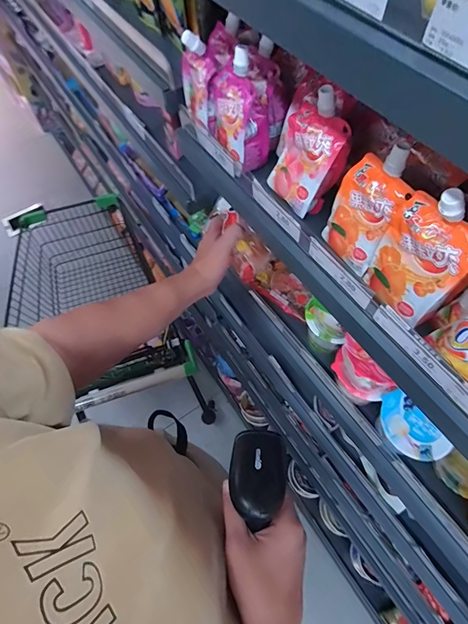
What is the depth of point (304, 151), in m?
0.41
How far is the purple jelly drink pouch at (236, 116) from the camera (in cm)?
47.9
